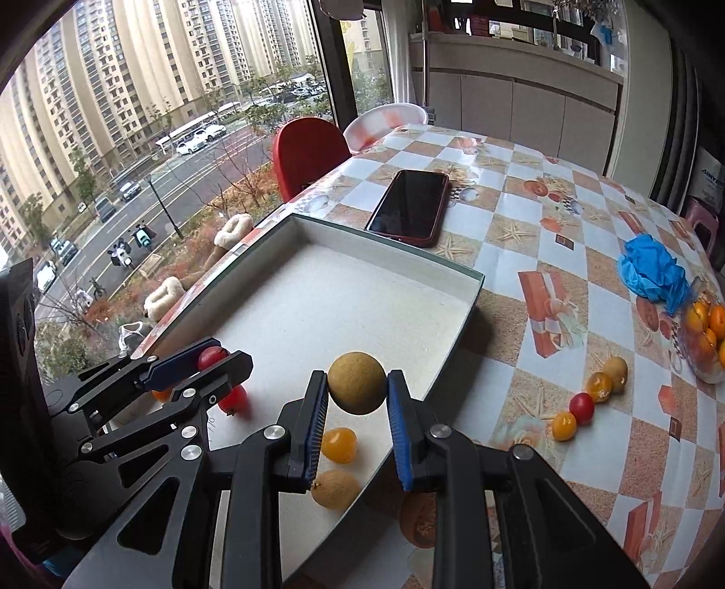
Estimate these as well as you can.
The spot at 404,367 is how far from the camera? I'd estimate 19.8 centimetres.
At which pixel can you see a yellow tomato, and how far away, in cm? 339,444, 15.0 centimetres
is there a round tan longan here Yes.
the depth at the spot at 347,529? The spot at 347,529 sits about 13.5 centimetres away.
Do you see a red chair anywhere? Yes.
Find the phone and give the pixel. 410,208
